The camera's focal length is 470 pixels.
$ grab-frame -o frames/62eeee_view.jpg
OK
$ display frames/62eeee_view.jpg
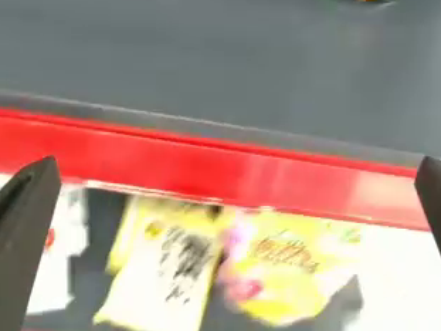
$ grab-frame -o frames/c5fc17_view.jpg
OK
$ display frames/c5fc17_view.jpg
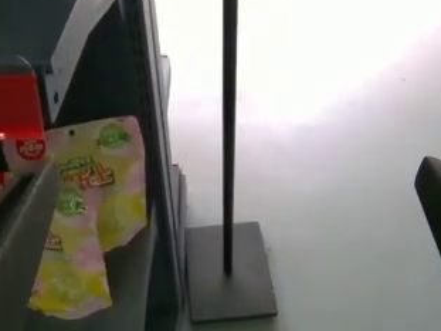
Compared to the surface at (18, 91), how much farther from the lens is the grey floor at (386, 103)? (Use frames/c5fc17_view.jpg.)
149.6 centimetres

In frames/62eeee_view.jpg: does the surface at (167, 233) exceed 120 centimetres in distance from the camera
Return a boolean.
False

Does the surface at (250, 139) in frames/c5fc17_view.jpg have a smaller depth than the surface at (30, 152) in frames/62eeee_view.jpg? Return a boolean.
False

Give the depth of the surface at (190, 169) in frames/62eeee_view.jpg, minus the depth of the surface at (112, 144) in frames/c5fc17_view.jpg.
-33.0 centimetres

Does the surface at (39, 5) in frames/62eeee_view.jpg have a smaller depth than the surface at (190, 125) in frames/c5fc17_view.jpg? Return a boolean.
True

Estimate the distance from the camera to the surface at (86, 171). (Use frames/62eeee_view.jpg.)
26.5 centimetres

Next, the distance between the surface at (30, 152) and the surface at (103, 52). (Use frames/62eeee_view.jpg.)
8.0 centimetres

